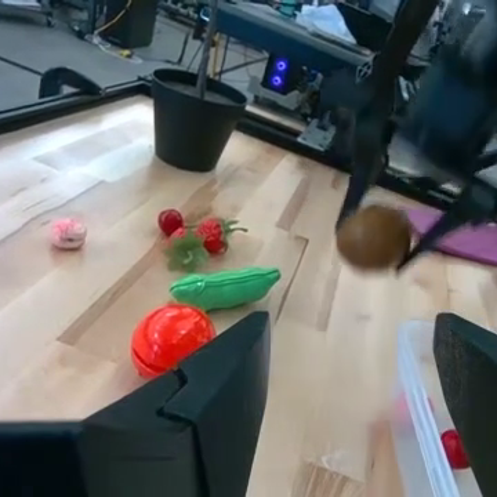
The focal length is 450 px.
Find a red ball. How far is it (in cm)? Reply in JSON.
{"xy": [176, 329], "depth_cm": 28.4}
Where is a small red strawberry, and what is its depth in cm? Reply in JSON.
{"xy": [169, 216], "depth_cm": 43.0}
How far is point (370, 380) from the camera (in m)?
0.362
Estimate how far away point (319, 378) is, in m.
0.344
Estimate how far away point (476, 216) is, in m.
0.307
